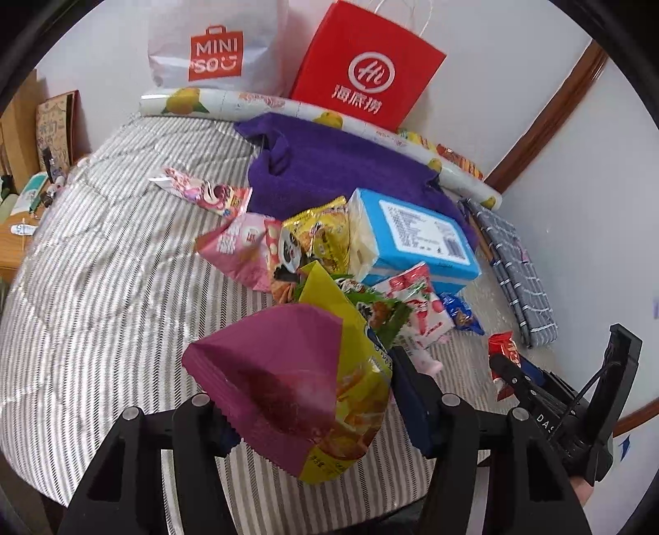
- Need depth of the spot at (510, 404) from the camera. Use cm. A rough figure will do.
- 25 centimetres
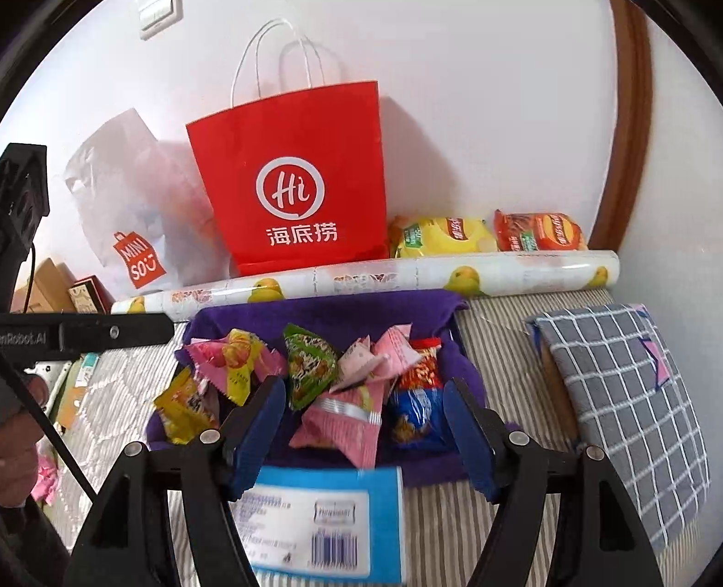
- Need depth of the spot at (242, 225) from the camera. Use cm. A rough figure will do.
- 35 centimetres
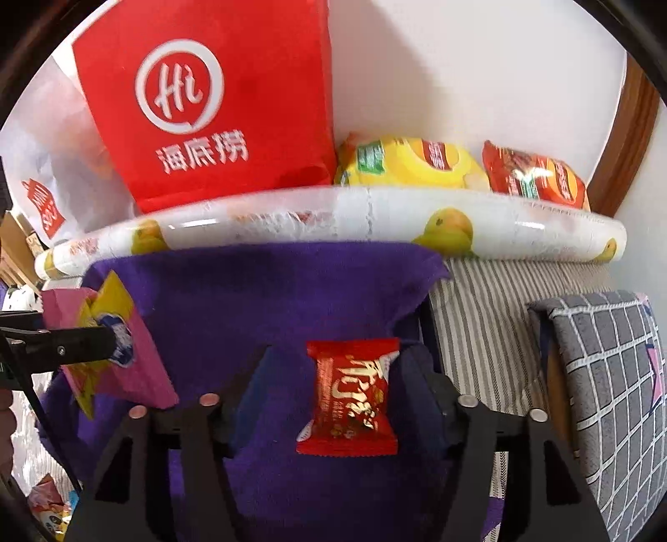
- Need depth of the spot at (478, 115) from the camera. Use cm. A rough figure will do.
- 24 centimetres
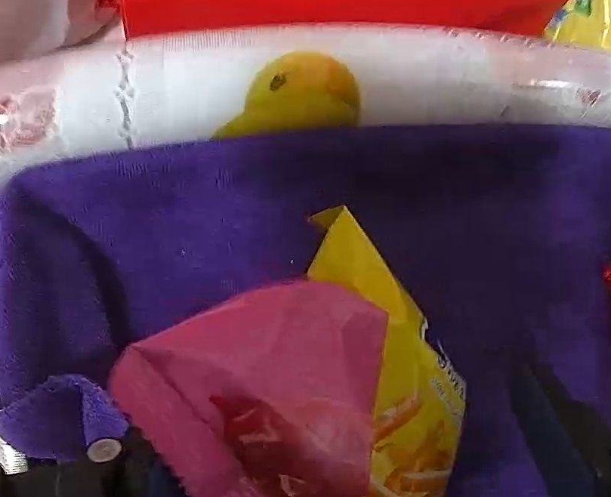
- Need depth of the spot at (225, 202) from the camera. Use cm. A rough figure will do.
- 16 centimetres
